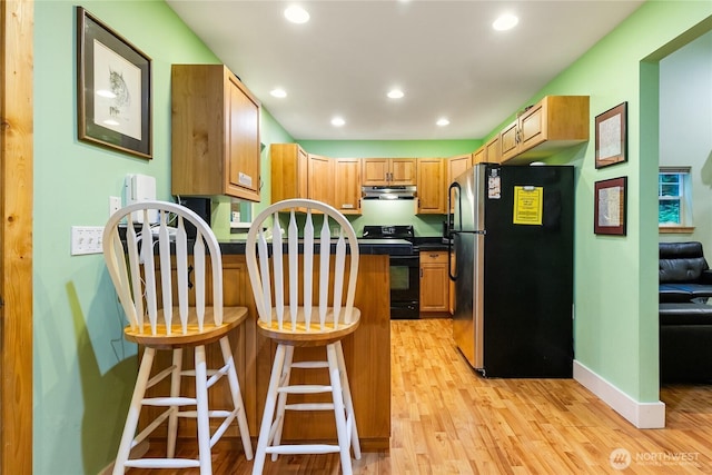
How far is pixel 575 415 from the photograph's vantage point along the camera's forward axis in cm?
199

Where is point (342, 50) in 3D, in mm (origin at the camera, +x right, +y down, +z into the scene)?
(-98, -1321, 2359)

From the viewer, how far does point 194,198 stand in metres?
2.14

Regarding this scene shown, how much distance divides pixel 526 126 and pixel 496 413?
2.14 m

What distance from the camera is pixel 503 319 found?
254cm

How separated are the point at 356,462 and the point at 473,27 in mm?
2511

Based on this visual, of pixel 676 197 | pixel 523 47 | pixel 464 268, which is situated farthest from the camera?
pixel 676 197

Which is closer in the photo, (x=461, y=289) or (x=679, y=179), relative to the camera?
(x=461, y=289)

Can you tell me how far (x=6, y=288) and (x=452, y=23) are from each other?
2.44m

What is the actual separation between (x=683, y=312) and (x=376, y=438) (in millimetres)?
2275

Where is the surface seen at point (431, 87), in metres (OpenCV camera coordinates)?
(0.66, -1.33, 2.96)

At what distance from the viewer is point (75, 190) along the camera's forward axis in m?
1.31

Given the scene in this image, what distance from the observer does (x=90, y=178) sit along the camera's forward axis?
1385 mm

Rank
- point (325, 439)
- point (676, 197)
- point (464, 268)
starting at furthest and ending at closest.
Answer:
point (676, 197)
point (464, 268)
point (325, 439)

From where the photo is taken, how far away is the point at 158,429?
164 centimetres

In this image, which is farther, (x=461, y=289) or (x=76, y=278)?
(x=461, y=289)

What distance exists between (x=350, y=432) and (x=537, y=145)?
236 cm

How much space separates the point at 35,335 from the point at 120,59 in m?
1.22

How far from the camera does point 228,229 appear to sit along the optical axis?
2840 mm

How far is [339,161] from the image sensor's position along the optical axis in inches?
179

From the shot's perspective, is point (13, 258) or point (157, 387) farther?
point (157, 387)

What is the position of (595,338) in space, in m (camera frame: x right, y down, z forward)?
(1.65, 0.70, 2.29)

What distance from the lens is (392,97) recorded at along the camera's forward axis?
3.20m
